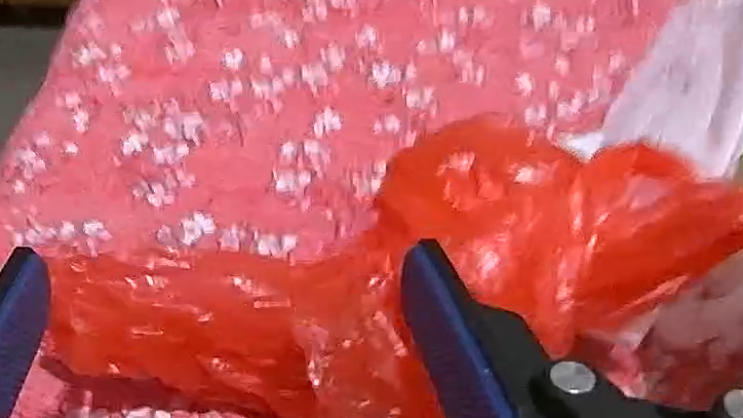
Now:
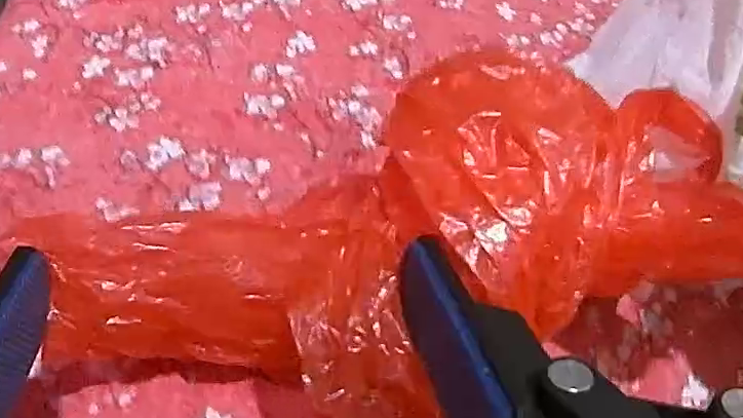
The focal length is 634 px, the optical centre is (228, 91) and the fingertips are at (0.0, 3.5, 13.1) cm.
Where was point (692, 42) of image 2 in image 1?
[693, 115]
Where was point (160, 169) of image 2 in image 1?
[194, 245]
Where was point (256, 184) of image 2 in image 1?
[282, 259]
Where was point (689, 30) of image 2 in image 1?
[691, 104]
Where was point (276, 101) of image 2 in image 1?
[303, 179]
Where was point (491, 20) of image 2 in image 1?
[509, 93]
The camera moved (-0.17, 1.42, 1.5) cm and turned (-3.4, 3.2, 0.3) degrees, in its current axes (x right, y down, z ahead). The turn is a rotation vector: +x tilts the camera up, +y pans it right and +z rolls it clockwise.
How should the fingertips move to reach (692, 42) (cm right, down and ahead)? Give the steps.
Same point in image 1: (693, 115)
Lens distortion: large, but it has little effect on this depth
Without the rotation = (693, 115) rotated by (3.4, -3.2, -0.3) degrees = (640, 75)
Disparity in x = 640 - 692 = -52 px
Pixels from centre = 640 - 228 = 412 px
Depth = (focal length * move right - pixels from centre * move ahead) / disparity = (634 * (-0.17) - 412 * 1.5) / (-52) = (-107.78 - 618) / (-52) = -725.78 / (-52) = 14.0 cm
Right of the camera ~ 12.8 cm
Down from the camera ~ -1.3 cm
Offset = (right, down, depth) - fingertips = (12.8, -1.3, 14.0) - (0.0, 3.5, 13.1) = (12.8, -4.8, 0.9) cm
If I closed now, would that point be between the fingertips? no
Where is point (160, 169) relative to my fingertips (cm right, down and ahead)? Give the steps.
Same point in image 1: (194, 245)
Lens distortion: small
Without the rotation = (194, 245) rotated by (3.4, -3.2, -0.3) degrees = (160, 207)
Disparity in y = 207 - 169 = 38 px
Pixels from centre = 207 - 91 = 116 px
Depth = (focal length * move down - pixels from centre * move ahead) / disparity = (634 * 1.42 - 116 * 1.5) / 38 = (900.28 - 174) / 38 = 726.28 / 38 = 19.1 cm
Right of the camera = (x - centre x) * depth / focal length = (160 - 228) * 19.1 / 634 = -2.0 cm
Down from the camera = (y - centre y) * depth / focal length = (169 - 91) * 19.1 / 634 = 2.3 cm
Offset = (right, down, depth) - fingertips = (-2.0, 2.3, 19.1) - (0.0, 3.5, 13.1) = (-2.0, -1.2, 6.0) cm
If I closed now, would that point be between the fingertips? no
